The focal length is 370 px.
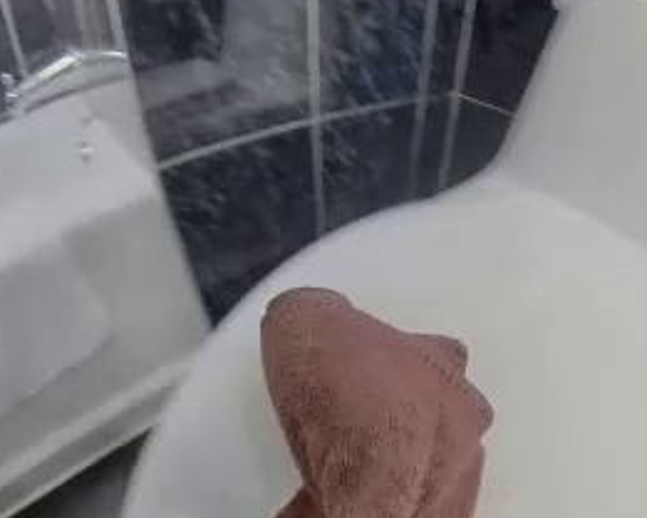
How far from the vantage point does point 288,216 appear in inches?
23.41

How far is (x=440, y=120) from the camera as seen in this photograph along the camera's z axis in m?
0.71

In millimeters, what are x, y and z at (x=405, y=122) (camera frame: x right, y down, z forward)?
(140, -245, 655)

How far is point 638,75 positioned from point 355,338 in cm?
40.7

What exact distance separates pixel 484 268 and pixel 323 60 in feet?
1.23

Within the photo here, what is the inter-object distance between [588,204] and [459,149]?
0.42 metres

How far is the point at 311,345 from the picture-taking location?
0.12 m

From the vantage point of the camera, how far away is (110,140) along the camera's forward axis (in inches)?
23.48

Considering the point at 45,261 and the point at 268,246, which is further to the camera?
the point at 268,246

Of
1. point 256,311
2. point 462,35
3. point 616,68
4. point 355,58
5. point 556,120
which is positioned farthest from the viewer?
point 462,35

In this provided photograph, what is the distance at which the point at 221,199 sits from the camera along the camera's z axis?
19.79 inches

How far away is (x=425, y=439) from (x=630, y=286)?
12.13 inches

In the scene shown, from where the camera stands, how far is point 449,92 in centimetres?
69.0

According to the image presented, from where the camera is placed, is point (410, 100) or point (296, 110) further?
point (410, 100)

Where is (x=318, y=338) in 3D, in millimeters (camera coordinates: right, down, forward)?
(-2, 25, 116)

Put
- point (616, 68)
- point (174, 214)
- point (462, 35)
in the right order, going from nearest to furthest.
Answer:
1. point (616, 68)
2. point (174, 214)
3. point (462, 35)

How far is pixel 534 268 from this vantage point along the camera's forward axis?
0.909 feet

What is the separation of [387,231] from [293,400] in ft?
0.69

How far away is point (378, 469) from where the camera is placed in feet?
0.30

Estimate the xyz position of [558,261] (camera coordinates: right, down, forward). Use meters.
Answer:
(0.199, -0.004, 0.286)

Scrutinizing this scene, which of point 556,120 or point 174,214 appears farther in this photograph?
point 174,214

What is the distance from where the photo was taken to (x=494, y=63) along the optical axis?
60.9 centimetres

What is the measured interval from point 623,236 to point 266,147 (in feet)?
1.47
